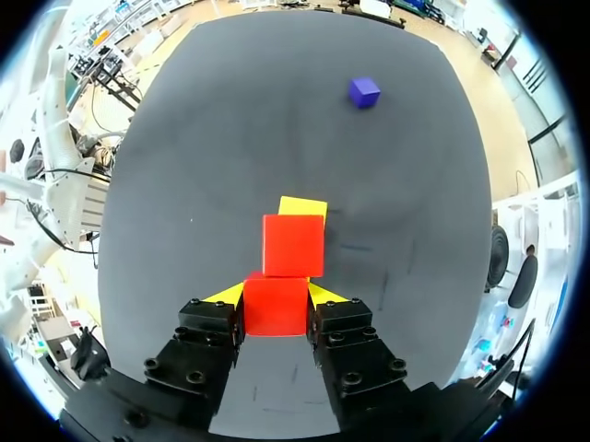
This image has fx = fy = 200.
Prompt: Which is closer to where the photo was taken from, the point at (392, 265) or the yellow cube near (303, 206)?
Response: The yellow cube near (303, 206).

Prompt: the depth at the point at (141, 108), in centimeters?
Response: About 27.5 cm.

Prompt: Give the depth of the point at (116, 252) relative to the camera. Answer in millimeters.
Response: About 236 mm.

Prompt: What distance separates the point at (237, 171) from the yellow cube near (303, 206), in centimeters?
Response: About 13.5 cm.

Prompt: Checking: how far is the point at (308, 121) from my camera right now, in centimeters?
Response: About 22.7 cm.

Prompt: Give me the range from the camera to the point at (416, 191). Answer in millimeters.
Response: About 200 mm.

